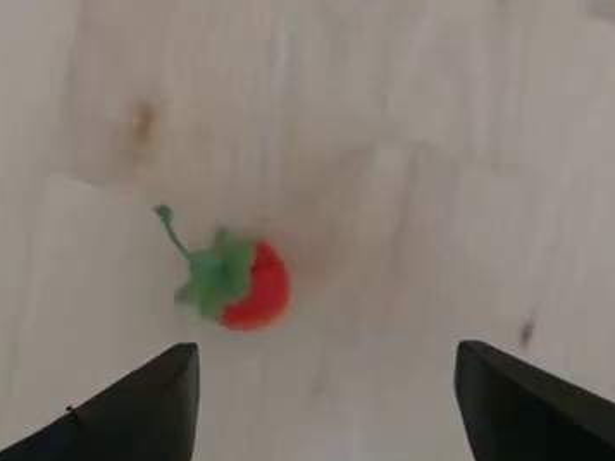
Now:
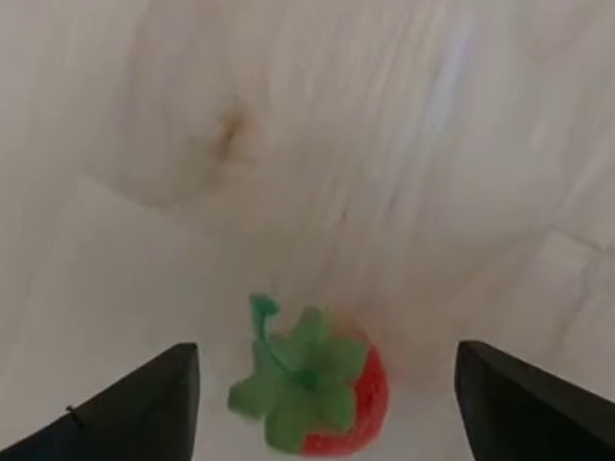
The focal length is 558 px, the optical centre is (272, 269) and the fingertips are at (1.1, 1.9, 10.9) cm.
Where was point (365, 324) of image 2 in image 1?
[264, 237]
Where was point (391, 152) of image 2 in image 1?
[255, 111]
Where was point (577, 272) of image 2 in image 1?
[403, 168]
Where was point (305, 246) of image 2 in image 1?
[210, 194]
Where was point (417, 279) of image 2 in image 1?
[293, 198]
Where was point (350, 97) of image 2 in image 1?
[218, 81]
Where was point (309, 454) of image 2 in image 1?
[235, 326]
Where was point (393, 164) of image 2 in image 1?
[258, 119]
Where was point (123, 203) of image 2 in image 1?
[81, 187]
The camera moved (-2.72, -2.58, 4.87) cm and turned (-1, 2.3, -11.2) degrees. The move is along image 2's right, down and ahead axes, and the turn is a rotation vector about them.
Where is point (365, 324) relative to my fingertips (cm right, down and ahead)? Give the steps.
Match in image 1: (264, 237)
Lens distortion: small
Without the rotation = (264, 237) rotated by (1, -2.3, 11.2) degrees = (249, 224)
Shift in x = 249 - 365 = -116 px
Pixels from centre = 249 - 272 = -23 px
Depth = (focal length * move right - pixels from centre * move ahead) / shift = (558 * (-2.72) - (-23) * 4.87) / (-116) = (-1517.76 - (-112.01)) / (-116) = -1405.75 / (-116) = 12.1 cm
Right of the camera = (x - centre x) * depth / focal length = (365 - 272) * 12.1 / 558 = 2.0 cm
Down from the camera = (y - centre y) * depth / focal length = (324 - 269) * 12.1 / 558 = 1.2 cm
From the fingertips = (right, down, depth) - fingertips = (2.0, 1.2, 12.1) - (1.1, 1.9, 10.9) = (0.9, -0.7, 1.2) cm
Between the fingers? maybe
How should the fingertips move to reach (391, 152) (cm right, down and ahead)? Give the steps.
Match in image 1: (255, 111)
Lens distortion: small
Without the rotation = (255, 111) rotated by (1, -2.3, 11.2) degrees = (265, 98)
Shift in x = 265 - 391 = -126 px
Pixels from centre = 265 - 272 = -7 px
Depth = (focal length * move right - pixels from centre * move ahead) / shift = (558 * (-2.72) - (-7) * 4.87) / (-126) = (-1517.76 - (-34.09)) / (-126) = -1483.67 / (-126) = 11.8 cm
Right of the camera = (x - centre x) * depth / focal length = (391 - 272) * 11.8 / 558 = 2.5 cm
Down from the camera = (y - centre y) * depth / focal length = (152 - 269) * 11.8 / 558 = -2.5 cm
From the fingertips = (right, down, depth) - fingertips = (2.5, -2.5, 11.8) - (1.1, 1.9, 10.9) = (1.4, -4.4, 0.9) cm
Between the fingers? no
